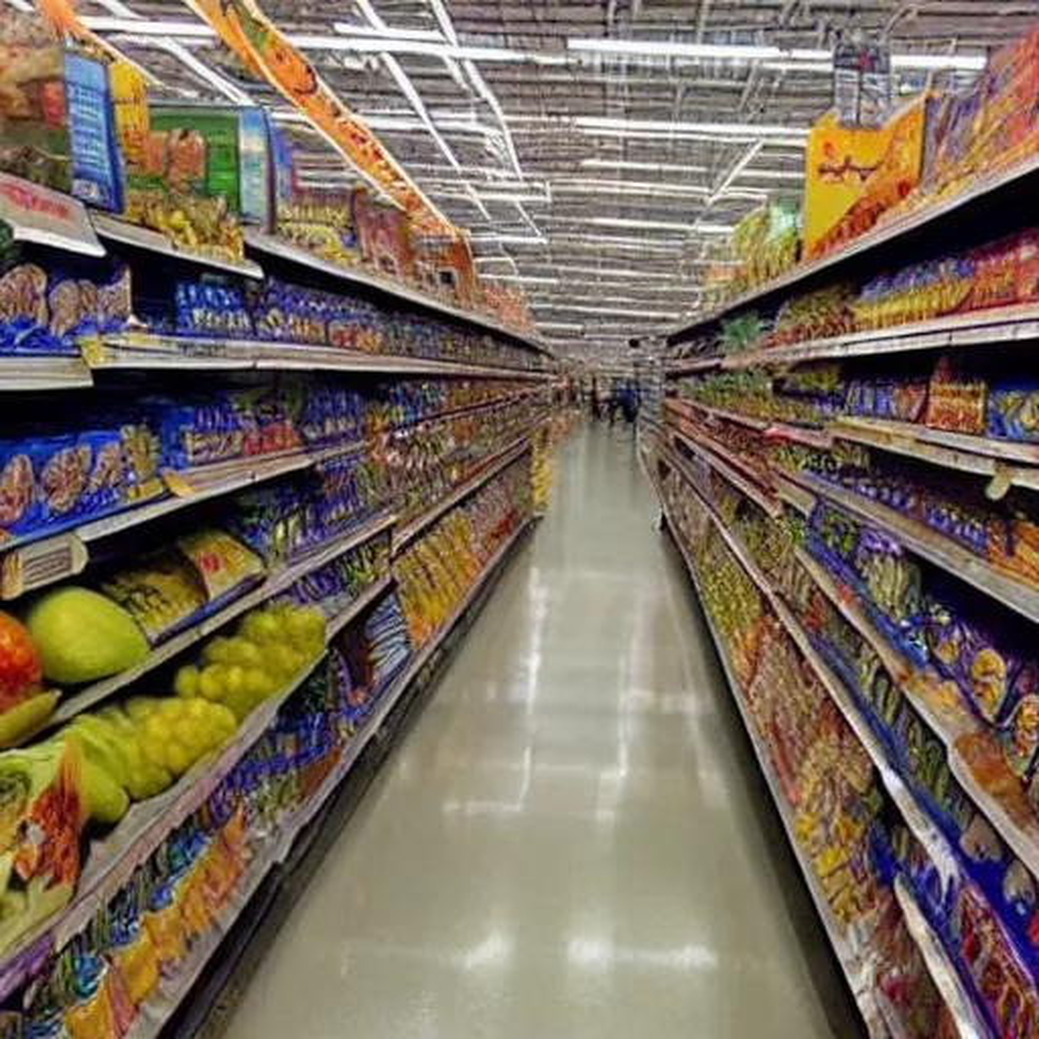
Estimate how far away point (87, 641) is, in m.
1.763
